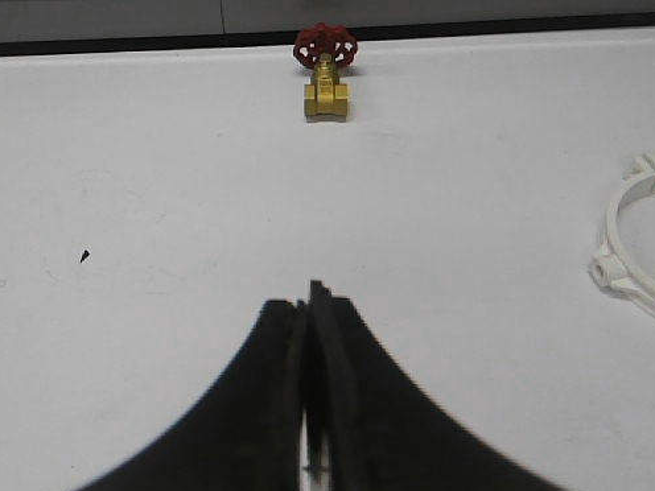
depth to the spot at pixel 336,7: 54.1 centimetres
the spot at pixel 501,122 camera range: 49.5 centimetres
straight-line distance the spot at pixel 501,122 to the spot at pixel 89,170: 31.0 centimetres
nearest pick (the spot at pixel 641,420, the spot at pixel 89,170): the spot at pixel 641,420
the spot at pixel 361,180 z-depth: 45.9 centimetres
lens-to-spot at pixel 403,353 distance: 37.4 centimetres
camera range to the spot at pixel 289,268: 41.1 centimetres
3D dist the spot at pixel 403,353 to the spot at pixel 289,268: 8.9 centimetres
